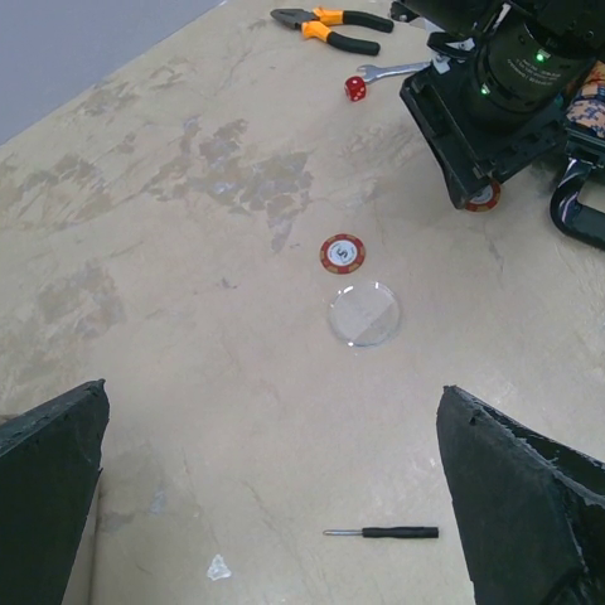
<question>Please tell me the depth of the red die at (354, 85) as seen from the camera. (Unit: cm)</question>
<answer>55.3 cm.</answer>
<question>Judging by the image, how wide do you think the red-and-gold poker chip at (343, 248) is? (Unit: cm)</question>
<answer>3.9 cm.</answer>
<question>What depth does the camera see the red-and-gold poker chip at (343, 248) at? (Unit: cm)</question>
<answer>48.4 cm.</answer>
